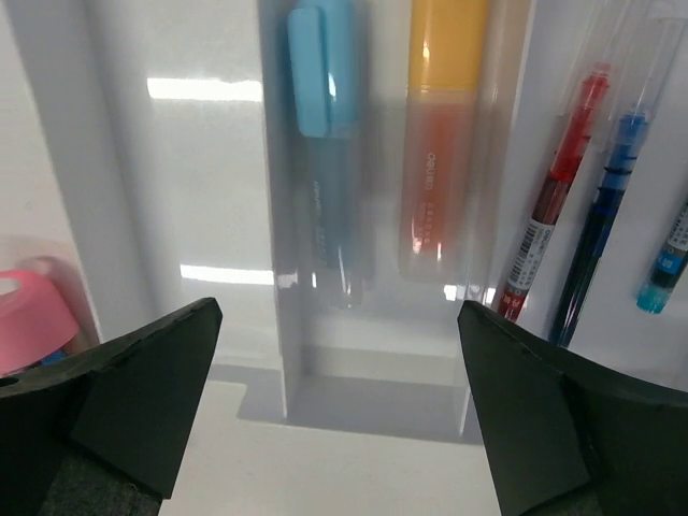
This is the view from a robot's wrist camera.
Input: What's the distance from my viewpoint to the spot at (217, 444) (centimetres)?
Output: 25.4 centimetres.
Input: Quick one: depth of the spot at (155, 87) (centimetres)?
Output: 16.3 centimetres.
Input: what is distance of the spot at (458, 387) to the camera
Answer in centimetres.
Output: 20.2 centimetres.
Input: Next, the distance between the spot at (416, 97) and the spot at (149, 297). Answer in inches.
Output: 6.1 inches.
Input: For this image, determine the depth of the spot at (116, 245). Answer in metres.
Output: 0.191 metres.
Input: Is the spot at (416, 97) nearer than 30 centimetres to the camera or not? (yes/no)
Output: Yes.
